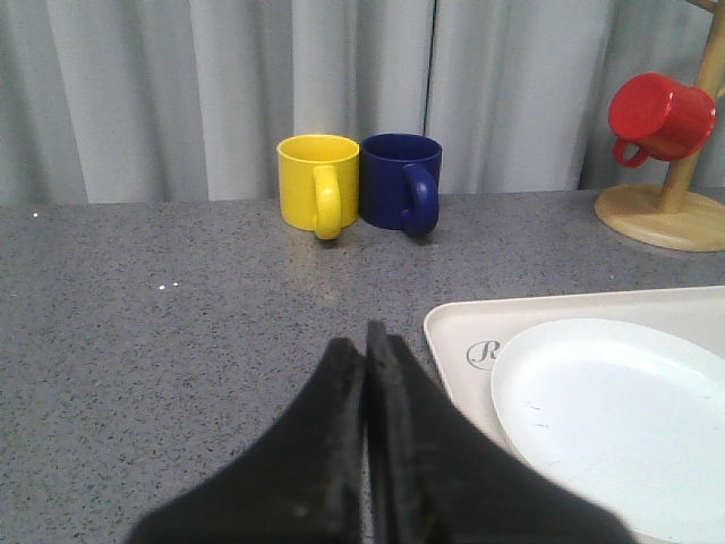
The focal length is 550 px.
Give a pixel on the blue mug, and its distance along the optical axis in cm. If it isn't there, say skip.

column 399, row 183, 57.6 centimetres

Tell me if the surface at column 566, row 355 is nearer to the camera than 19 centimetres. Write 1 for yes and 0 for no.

0

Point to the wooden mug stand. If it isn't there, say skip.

column 668, row 204

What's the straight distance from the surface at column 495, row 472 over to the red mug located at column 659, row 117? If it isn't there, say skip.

Roughly 52.7 centimetres.

